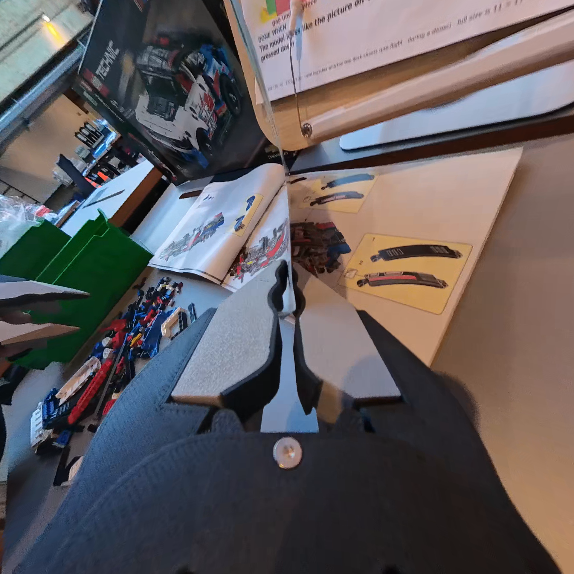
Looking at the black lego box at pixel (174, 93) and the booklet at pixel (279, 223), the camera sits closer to the booklet.
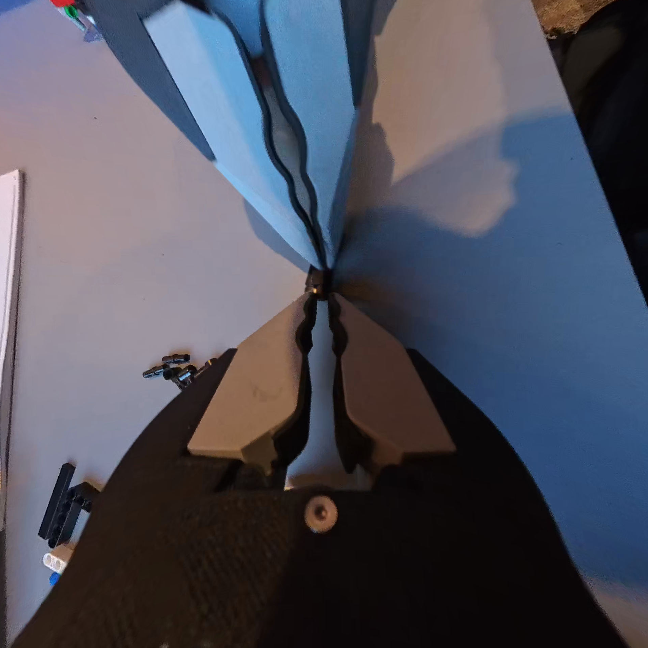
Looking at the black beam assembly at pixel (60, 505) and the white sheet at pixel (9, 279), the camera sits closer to the black beam assembly.
